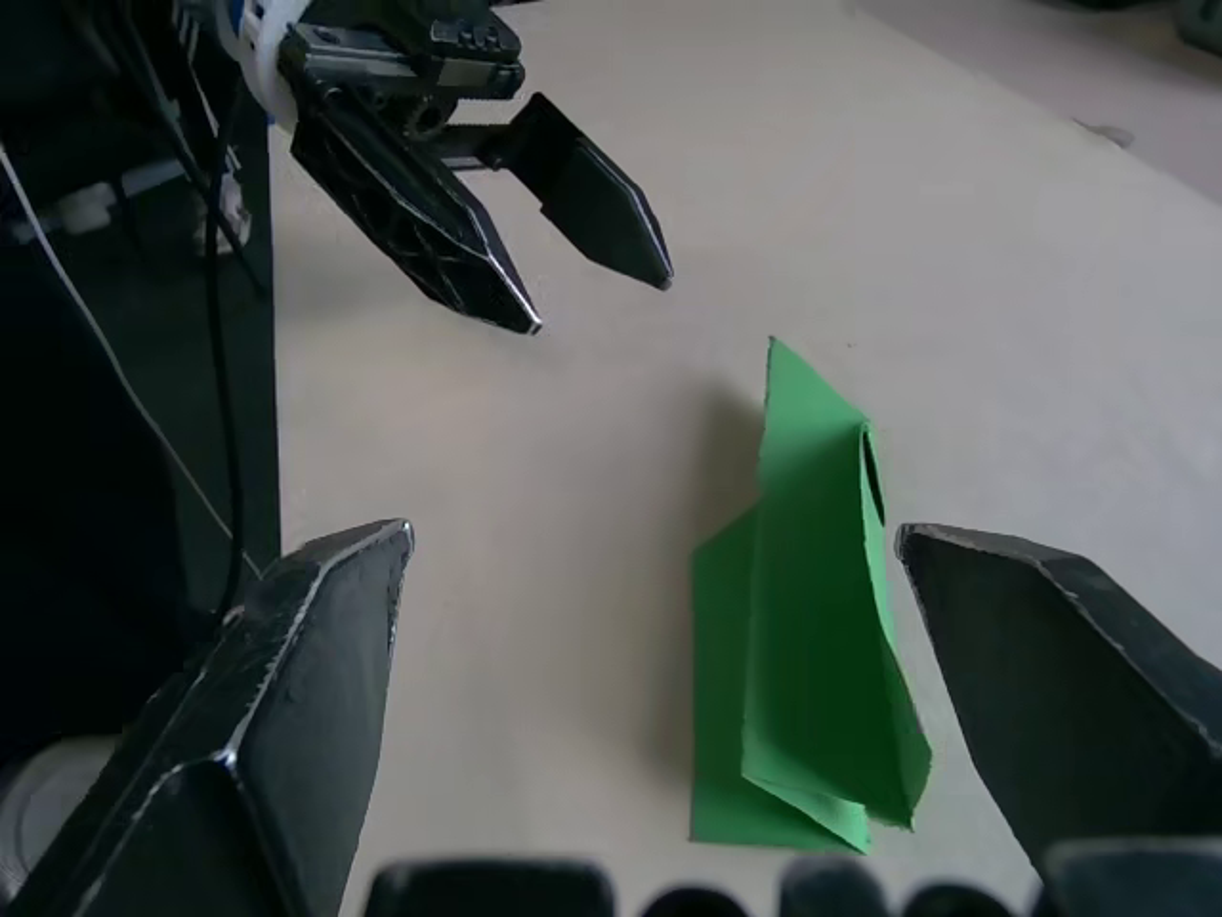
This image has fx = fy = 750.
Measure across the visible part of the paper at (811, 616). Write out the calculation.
Physical size ~ 12.5 cm
Opposite edges: (810, 848), (813, 373)
Apparent size = sqrt((813 - 810)**2 + (848 - 373)**2) = 475 px
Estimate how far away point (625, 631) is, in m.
0.19
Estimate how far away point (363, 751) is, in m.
0.08
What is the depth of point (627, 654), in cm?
18.9
